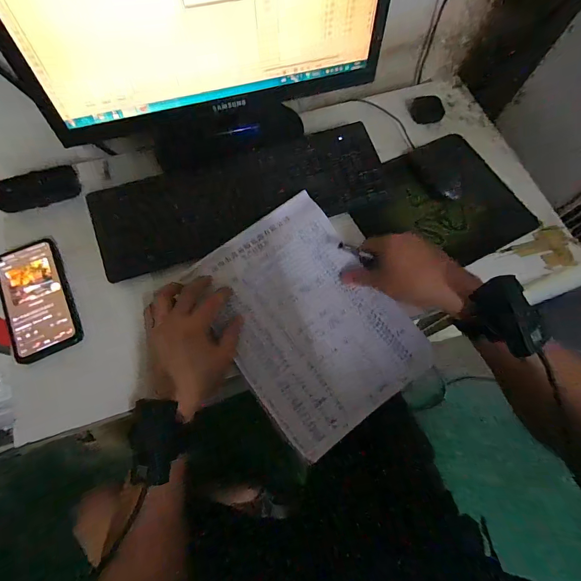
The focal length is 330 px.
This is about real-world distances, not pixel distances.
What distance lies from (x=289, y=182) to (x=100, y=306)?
315mm

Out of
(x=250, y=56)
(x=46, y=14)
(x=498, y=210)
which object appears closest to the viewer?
(x=46, y=14)

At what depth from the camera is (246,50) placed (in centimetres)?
41.0

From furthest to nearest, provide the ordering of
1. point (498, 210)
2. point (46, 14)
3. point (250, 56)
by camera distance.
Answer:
point (498, 210), point (250, 56), point (46, 14)

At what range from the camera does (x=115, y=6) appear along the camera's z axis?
0.34m

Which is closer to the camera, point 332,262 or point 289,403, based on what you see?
point 289,403

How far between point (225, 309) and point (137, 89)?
0.29 m

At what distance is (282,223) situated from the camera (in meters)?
0.46

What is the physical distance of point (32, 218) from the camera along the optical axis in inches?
18.45

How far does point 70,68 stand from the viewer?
1.201 ft

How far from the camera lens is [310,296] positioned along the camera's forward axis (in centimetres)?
44.4

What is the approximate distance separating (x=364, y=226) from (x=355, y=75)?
0.23 meters

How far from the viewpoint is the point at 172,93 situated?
418mm

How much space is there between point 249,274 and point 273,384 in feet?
0.49

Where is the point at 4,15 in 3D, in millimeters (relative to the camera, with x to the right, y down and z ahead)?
(-274, -262, 315)

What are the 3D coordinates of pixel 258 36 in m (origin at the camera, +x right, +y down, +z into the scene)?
(-0.039, -0.305, 0.403)

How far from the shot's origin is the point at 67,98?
38.3 cm

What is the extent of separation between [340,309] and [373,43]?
1.194 ft

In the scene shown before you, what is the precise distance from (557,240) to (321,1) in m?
0.46

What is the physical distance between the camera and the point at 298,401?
1.317 feet

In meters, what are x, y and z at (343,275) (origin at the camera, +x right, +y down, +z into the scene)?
(0.072, -0.020, 0.452)

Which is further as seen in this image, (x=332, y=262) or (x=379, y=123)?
(x=379, y=123)

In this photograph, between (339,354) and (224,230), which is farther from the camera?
(224,230)
